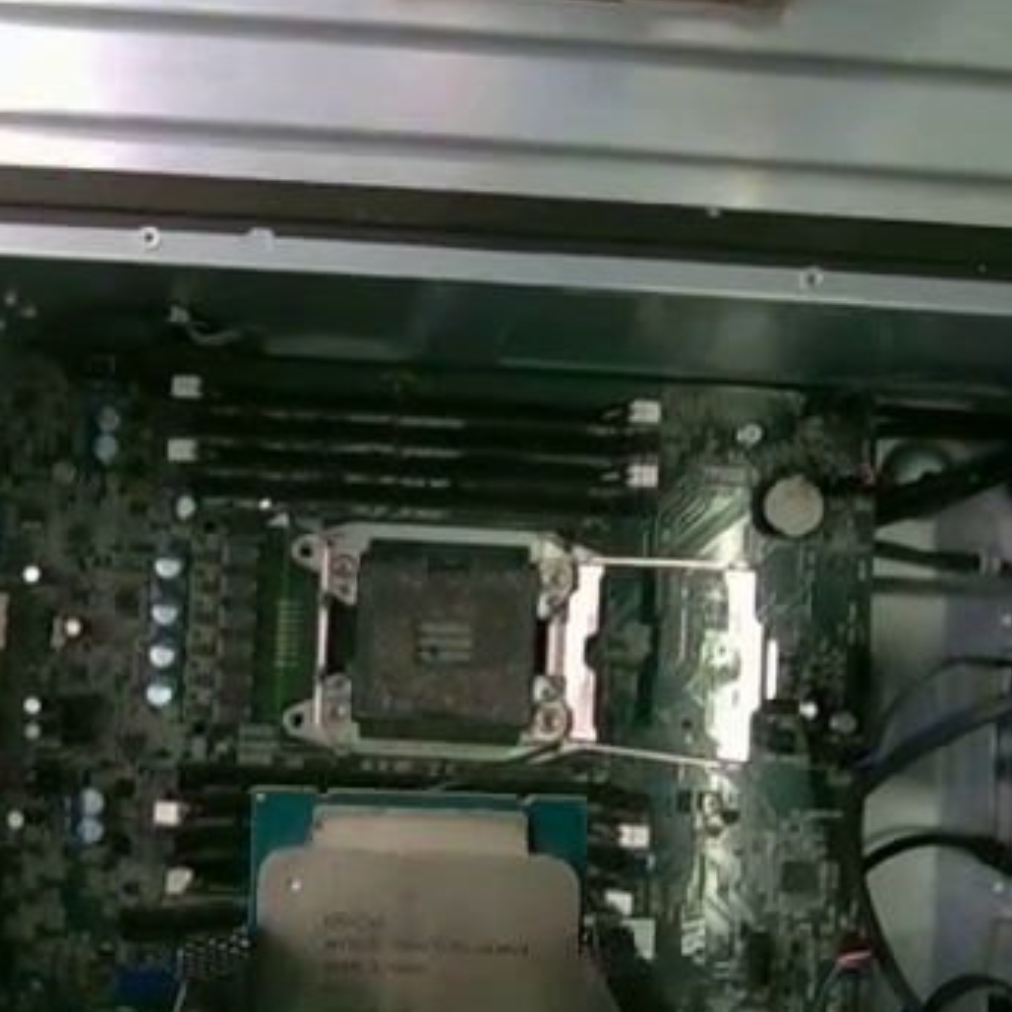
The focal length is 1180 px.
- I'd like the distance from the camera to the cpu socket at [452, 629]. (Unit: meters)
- 0.386 m
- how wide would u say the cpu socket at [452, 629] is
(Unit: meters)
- 0.087 m
